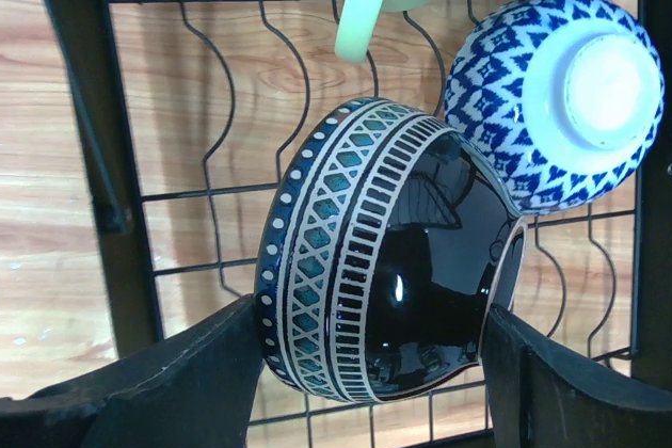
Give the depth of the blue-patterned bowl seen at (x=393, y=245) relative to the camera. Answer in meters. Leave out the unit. 0.116
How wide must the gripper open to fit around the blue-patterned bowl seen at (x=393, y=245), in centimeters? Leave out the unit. 7.7
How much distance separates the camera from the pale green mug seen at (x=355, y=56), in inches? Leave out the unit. 7.7
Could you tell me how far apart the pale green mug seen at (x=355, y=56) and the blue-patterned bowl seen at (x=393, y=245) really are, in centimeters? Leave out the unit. 11.6
